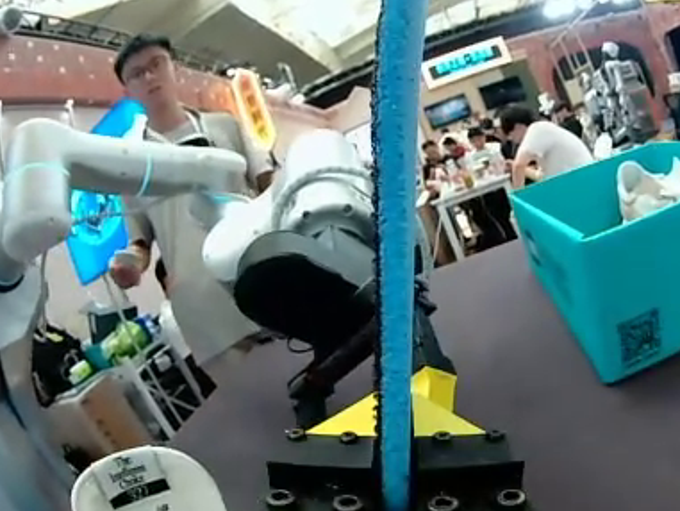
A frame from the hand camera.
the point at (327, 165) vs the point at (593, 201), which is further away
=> The point at (593, 201)
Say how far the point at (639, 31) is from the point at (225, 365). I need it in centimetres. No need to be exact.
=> Around 718 cm
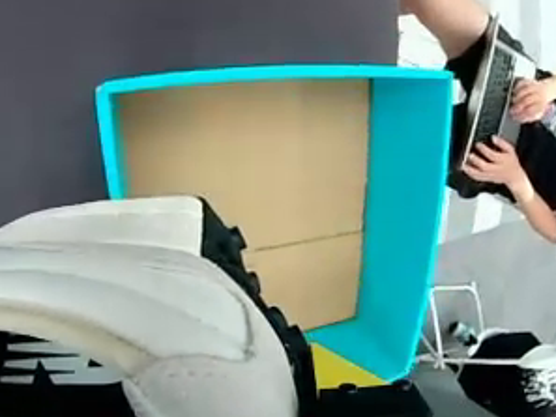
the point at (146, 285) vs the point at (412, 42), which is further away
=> The point at (412, 42)
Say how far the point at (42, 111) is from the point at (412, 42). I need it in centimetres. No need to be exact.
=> Around 135 cm
